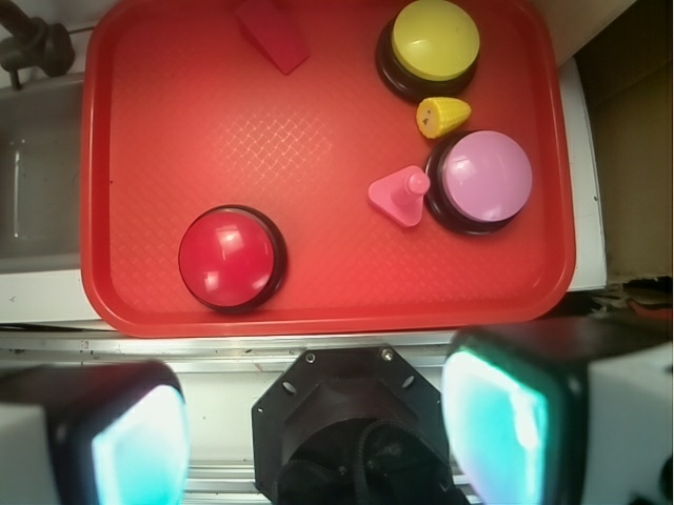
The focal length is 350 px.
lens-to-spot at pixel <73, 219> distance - 0.297 meters.
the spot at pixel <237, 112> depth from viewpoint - 0.292 meters.
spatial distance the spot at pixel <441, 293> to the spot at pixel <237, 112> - 0.231 meters.
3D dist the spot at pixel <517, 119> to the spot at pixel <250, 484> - 0.392 meters.
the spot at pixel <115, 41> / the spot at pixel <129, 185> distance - 0.135 meters.
